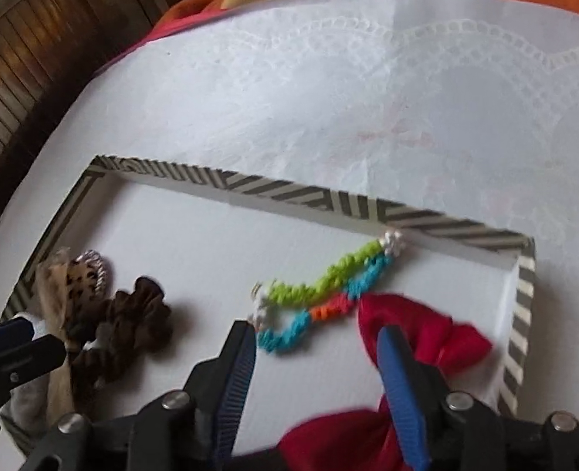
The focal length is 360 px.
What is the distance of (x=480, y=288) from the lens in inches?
6.72

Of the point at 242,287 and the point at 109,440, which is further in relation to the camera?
the point at 242,287

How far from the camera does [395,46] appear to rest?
0.218 meters

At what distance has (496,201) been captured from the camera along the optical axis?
7.27 inches

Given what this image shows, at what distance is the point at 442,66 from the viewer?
204 mm

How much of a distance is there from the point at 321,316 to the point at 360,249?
0.042 meters

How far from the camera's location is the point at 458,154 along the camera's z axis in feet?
0.643

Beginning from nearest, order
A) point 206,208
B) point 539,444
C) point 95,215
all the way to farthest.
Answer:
1. point 539,444
2. point 206,208
3. point 95,215

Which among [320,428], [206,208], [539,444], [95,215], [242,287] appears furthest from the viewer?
[95,215]

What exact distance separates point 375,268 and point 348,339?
4.0 cm

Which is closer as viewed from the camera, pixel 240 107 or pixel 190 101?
pixel 240 107

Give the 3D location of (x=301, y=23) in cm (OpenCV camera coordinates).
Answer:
(0.7, -17.2, 25.7)

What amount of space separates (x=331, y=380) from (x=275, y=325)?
0.140 feet

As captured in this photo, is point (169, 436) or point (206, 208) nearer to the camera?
point (169, 436)

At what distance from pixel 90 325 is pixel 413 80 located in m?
0.266

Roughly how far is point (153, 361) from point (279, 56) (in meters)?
0.237

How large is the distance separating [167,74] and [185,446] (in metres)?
0.334

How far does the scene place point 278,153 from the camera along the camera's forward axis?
242mm

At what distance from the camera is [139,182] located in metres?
0.288

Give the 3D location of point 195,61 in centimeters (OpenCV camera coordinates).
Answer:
(-8.9, -16.1, 29.8)

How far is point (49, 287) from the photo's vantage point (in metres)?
0.208

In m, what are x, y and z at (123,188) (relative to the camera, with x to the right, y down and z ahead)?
(-0.148, -0.041, 0.294)

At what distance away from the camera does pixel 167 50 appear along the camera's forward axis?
0.321m
